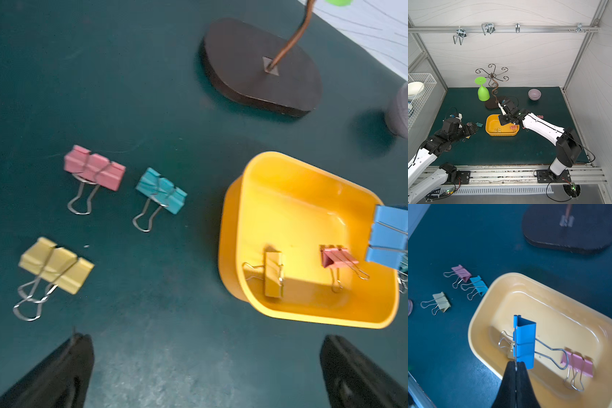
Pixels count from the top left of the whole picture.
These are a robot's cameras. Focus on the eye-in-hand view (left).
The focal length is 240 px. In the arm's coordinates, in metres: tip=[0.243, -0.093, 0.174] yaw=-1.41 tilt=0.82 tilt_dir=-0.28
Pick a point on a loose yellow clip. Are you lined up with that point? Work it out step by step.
Loose yellow clip: at (55, 265)
Spot straight below the gripper: (138, 307)
Error right in the picture ≈ -0.073 m
Error up in the picture ≈ 0.035 m
Picture right, in the arm's axes = (cos(yaw), sin(yaw)) = (cos(-1.41), sin(-1.41)) = (0.160, -0.987)
Picture up, in the arm's axes = (-sin(yaw), cos(yaw)) = (0.987, 0.160)
Move = error right × picture right + error up × picture up = -0.073 × (0.160, -0.987) + 0.035 × (0.987, 0.160) = (0.023, 0.078) m
New position = tip + move = (0.243, -0.093) + (0.023, 0.078) = (0.266, -0.015) m
Length of the move = √(0.023² + 0.078²) = 0.081 m
Lined up (within 0.02 m)? 0.081 ≥ 0.02, so no
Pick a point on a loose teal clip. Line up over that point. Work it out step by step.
Loose teal clip: at (161, 191)
Spot straight below the gripper: (138, 307)
Error right in the picture ≈ 0.014 m
Error up in the picture ≈ 0.109 m
Picture right, in the arm's axes = (cos(yaw), sin(yaw)) = (cos(-1.41), sin(-1.41)) = (0.160, -0.987)
Picture up, in the arm's axes = (-sin(yaw), cos(yaw)) = (0.987, 0.160)
Move = error right × picture right + error up × picture up = 0.014 × (0.160, -0.987) + 0.109 × (0.987, 0.160) = (0.110, 0.004) m
New position = tip + move = (0.243, -0.093) + (0.110, 0.004) = (0.353, -0.089) m
Length of the move = √(0.110² + 0.004²) = 0.110 m
Lined up before the move (within 0.02 m)? 0.110 ≥ 0.02, so no
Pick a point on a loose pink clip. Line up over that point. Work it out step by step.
Loose pink clip: at (94, 168)
Spot straight below the gripper: (138, 307)
Error right in the picture ≈ -0.052 m
Error up in the picture ≈ 0.123 m
Picture right, in the arm's axes = (cos(yaw), sin(yaw)) = (cos(-1.41), sin(-1.41)) = (0.160, -0.987)
Picture up, in the arm's axes = (-sin(yaw), cos(yaw)) = (0.987, 0.160)
Move = error right × picture right + error up × picture up = -0.052 × (0.160, -0.987) + 0.123 × (0.987, 0.160) = (0.113, 0.071) m
New position = tip + move = (0.243, -0.093) + (0.113, 0.071) = (0.356, -0.022) m
Length of the move = √(0.113² + 0.071²) = 0.133 m
Lined up before the move (within 0.02 m)? 0.133 ≥ 0.02, so no
